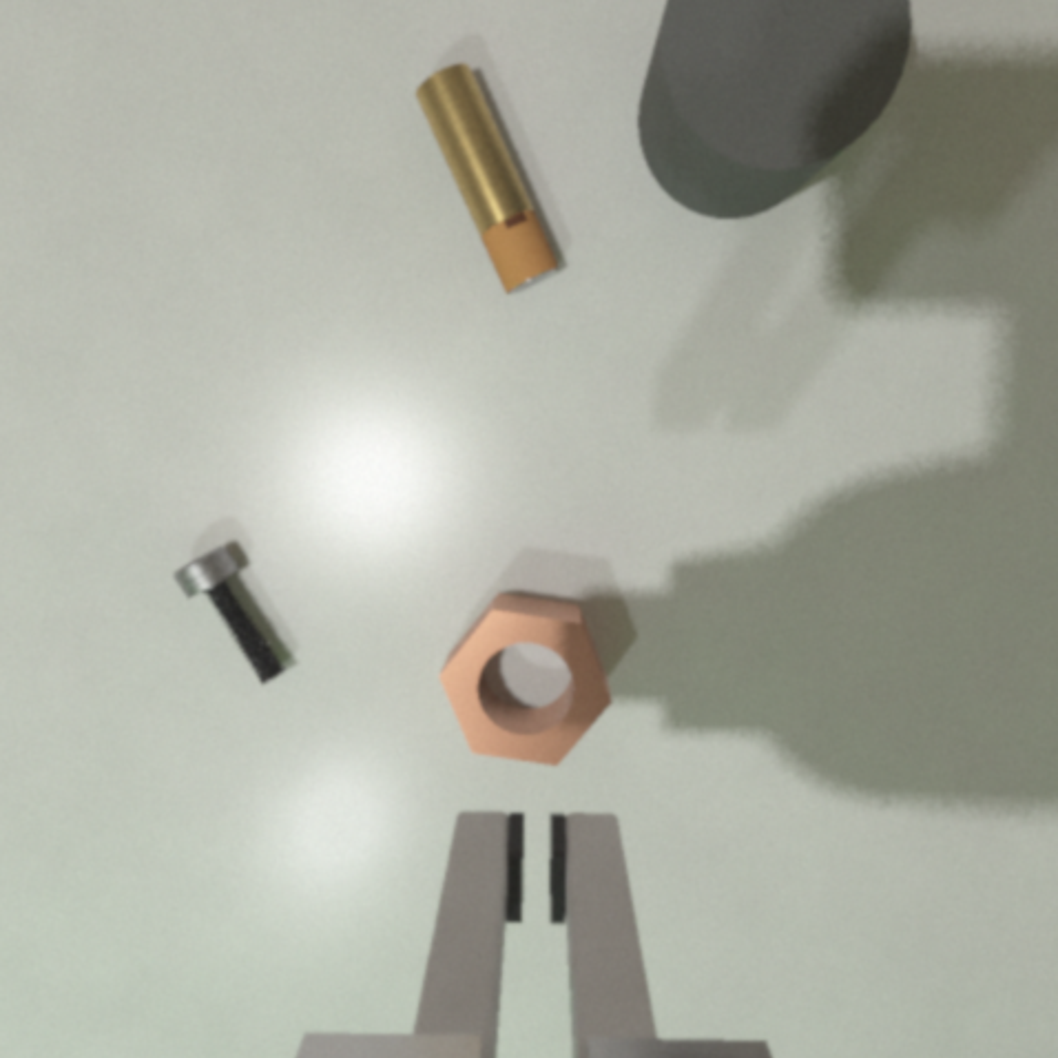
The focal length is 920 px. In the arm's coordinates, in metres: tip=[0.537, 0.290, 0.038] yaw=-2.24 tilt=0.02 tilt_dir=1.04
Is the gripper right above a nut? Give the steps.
Nut: pixel (514, 722)
Going straight down, the gripper lands at: (545, 666)
Gap right in the image ≈ -0.007 m
Gap up in the image ≈ -0.012 m
Image right, in the arm's axes = (cos(yaw), sin(yaw)) = (cos(-2.24), sin(-2.24)) = (-0.620, -0.784)
Image up, in the arm's axes = (-sin(yaw), cos(yaw)) = (0.784, -0.620)
Move = gap right × image right + gap up × image up = -0.007 × (-0.620, -0.784) + (-0.012) × (0.784, -0.620) = (-0.005, 0.013) m
New position = tip + move = (0.537, 0.290) + (-0.005, 0.013) = (0.532, 0.303) m
Length of the move = √((-0.005)² + 0.013²) = 0.014 m
Lined up (within 0.02 m)? 0.014 < 0.02, so yes
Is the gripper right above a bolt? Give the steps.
Bolt: pixel (231, 607)
Going straight down, the gripper lands at: (545, 666)
Gap right in the image ≈ -0.083 m
Gap up in the image ≈ 0.017 m
Image right, in the arm's axes = (cos(yaw), sin(yaw)) = (cos(-2.24), sin(-2.24)) = (-0.620, -0.784)
Image up, in the arm's axes = (-sin(yaw), cos(yaw)) = (0.784, -0.620)
Move = gap right × image right + gap up × image up = -0.083 × (-0.620, -0.784) + 0.017 × (0.784, -0.620) = (0.065, 0.055) m
New position = tip + move = (0.537, 0.290) + (0.065, 0.055) = (0.602, 0.345) m
Length of the move = √(0.065² + 0.055²) = 0.085 m
Lined up (within 0.02 m)? 0.085 ≥ 0.02, so no
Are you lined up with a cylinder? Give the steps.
Cylinder: pixel (766, 85)
Going straight down, the gripper lands at: (545, 666)
Gap right in the image ≈ 0.041 m
Gap up in the image ≈ 0.130 m
Image right, in the arm's axes = (cos(yaw), sin(yaw)) = (cos(-2.24), sin(-2.24)) = (-0.620, -0.784)
Image up, in the arm's axes = (-sin(yaw), cos(yaw)) = (0.784, -0.620)
Move = gap right × image right + gap up × image up = 0.041 × (-0.620, -0.784) + 0.130 × (0.784, -0.620) = (0.077, -0.113) m
New position = tip + move = (0.537, 0.290) + (0.077, -0.113) = (0.614, 0.177) m
Length of the move = √(0.077² + (-0.113)²) = 0.137 m
Lined up (within 0.02 m)? 0.137 ≥ 0.02, so no
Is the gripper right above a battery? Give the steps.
Battery: pixel (485, 178)
Going straight down, the gripper lands at: (545, 666)
Gap right in the image ≈ -0.015 m
Gap up in the image ≈ 0.122 m
Image right, in the arm's axes = (cos(yaw), sin(yaw)) = (cos(-2.24), sin(-2.24)) = (-0.620, -0.784)
Image up, in the arm's axes = (-sin(yaw), cos(yaw)) = (0.784, -0.620)
Move = gap right × image right + gap up × image up = -0.015 × (-0.620, -0.784) + 0.122 × (0.784, -0.620) = (0.105, -0.064) m
New position = tip + move = (0.537, 0.290) + (0.105, -0.064) = (0.642, 0.226) m
Length of the move = √(0.105² + (-0.064)²) = 0.123 m
Lined up (within 0.02 m)? 0.123 ≥ 0.02, so no
